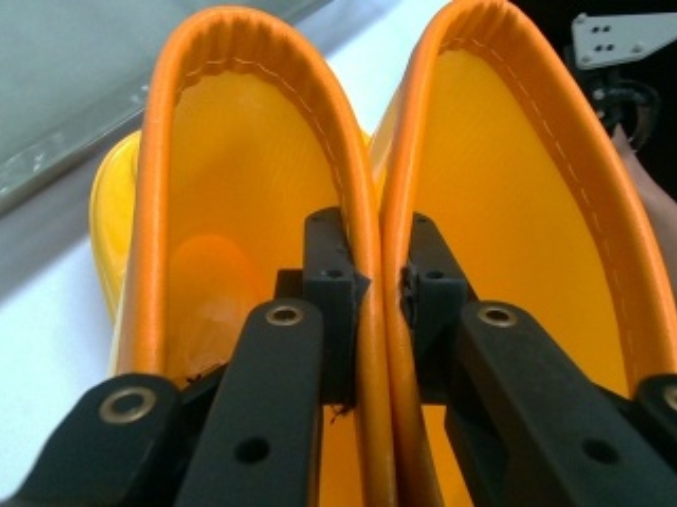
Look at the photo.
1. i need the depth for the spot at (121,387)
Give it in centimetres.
Somewhere near 6.4 centimetres.
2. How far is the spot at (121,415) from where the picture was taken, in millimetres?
Roughly 60 millimetres from the viewpoint.
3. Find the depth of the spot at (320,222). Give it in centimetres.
It's 11.4 centimetres away.
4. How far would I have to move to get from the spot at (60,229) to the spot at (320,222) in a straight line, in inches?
Close to 9.2 inches.
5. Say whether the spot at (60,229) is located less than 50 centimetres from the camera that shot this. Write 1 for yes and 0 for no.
1
